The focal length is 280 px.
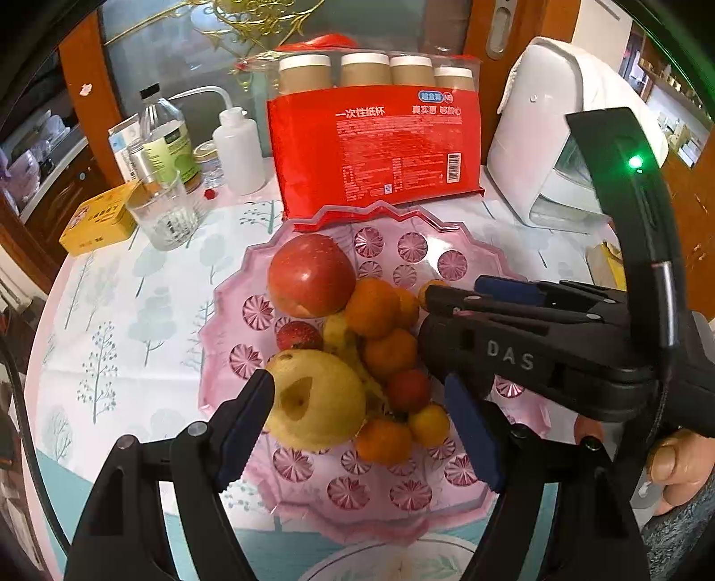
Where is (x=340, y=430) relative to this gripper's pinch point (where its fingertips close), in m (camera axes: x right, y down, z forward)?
(-0.009, 0.041, 0.021)

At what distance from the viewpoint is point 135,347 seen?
234 mm

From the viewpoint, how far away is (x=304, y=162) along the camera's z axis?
10.02 inches

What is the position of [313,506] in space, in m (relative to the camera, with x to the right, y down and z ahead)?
(-0.026, 0.123, 0.132)

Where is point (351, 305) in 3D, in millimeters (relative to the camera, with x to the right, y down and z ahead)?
(-3, 2, 201)

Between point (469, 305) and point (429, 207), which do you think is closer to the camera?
point (469, 305)

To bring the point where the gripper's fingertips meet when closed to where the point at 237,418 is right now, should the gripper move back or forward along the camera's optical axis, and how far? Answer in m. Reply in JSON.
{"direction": "back", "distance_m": 0.052}

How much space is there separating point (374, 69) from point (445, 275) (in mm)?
240

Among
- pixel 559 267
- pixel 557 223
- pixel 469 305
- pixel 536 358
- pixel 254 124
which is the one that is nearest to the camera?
pixel 536 358

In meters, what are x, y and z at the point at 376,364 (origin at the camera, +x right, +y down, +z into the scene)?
(0.017, 0.049, 0.213)

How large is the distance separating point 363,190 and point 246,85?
312mm

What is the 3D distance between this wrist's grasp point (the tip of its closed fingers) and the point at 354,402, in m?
0.038

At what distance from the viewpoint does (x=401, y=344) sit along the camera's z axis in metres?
0.213

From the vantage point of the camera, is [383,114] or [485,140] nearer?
[383,114]

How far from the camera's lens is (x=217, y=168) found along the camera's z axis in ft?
1.128

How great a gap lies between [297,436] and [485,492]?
5.10 inches

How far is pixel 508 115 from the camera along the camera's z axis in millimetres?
293

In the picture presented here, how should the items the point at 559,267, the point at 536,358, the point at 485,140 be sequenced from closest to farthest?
the point at 536,358 → the point at 559,267 → the point at 485,140

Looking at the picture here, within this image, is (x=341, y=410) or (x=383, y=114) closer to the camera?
(x=341, y=410)

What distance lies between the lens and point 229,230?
0.322 metres

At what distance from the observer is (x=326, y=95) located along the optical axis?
0.700ft

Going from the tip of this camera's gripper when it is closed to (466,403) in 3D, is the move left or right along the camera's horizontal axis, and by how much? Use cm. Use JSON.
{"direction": "right", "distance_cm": 4.1}

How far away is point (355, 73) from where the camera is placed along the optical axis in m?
0.219

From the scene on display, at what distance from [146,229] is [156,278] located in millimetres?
65

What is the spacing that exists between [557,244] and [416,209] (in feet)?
0.924

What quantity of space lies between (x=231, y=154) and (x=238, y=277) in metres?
0.211

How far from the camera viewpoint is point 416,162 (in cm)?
29.2
